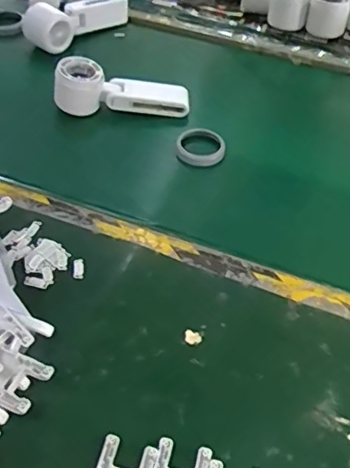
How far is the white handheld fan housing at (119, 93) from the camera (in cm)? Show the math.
Endpoints: (53, 88), (187, 89)
Physical size: about 16.8 cm
Size in the image = sqrt((187 - 53)^2 + (89 - 88)^2) = 134 px
Focal length: about 530 px
Distance from the camera = focal length * physical size / size in the image = 530 * 16.8 / 134 = 66.4 cm
